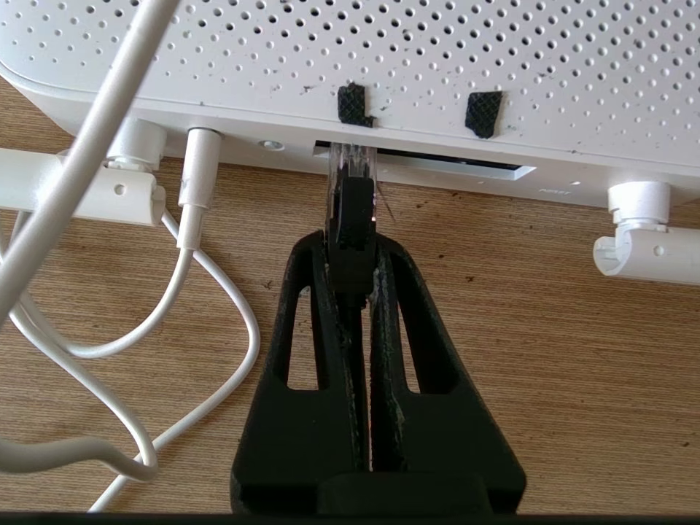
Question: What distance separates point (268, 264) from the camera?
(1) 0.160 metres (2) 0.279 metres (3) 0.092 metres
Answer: (1)

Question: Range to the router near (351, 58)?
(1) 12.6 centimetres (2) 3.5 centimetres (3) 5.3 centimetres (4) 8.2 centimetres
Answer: (1)

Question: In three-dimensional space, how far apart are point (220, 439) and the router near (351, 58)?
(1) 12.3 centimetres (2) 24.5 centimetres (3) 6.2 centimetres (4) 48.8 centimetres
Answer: (1)

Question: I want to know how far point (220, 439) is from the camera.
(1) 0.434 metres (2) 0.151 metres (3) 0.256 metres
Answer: (2)

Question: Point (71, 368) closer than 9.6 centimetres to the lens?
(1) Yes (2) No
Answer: (2)

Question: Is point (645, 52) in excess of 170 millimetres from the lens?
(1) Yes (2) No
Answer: (2)

